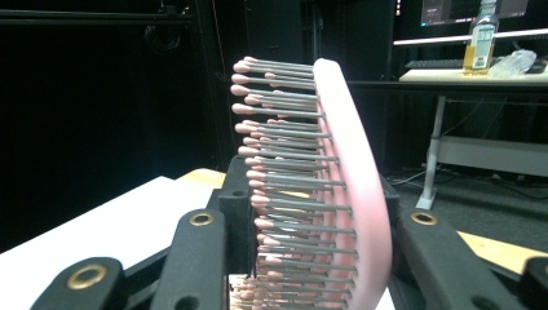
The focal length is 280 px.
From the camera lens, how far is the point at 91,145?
42.15 inches

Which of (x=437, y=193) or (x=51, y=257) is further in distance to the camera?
(x=437, y=193)

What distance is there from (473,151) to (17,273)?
5.428ft

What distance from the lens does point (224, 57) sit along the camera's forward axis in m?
1.346

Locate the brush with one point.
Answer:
[352, 181]

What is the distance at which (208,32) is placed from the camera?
1.278 m

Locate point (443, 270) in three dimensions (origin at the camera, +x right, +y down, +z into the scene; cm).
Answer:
(3.4, 2.3, 5.5)

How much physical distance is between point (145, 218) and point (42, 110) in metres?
0.786

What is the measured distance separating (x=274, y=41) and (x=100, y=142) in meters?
0.886

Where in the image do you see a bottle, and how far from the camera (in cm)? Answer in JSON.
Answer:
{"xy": [480, 40], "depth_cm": 92.8}

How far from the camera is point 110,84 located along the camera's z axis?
3.569 ft

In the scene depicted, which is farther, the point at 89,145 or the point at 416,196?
the point at 416,196

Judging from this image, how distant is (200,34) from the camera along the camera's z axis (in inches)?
49.29

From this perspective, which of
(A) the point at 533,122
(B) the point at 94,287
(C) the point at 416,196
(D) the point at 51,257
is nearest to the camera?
(B) the point at 94,287

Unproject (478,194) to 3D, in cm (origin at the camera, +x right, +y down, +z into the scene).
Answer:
(117.6, 22.7, 159.7)

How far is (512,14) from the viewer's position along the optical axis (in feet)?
3.607

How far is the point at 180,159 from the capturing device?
141.6cm

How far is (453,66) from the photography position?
1.156 m

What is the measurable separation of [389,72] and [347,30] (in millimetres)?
460
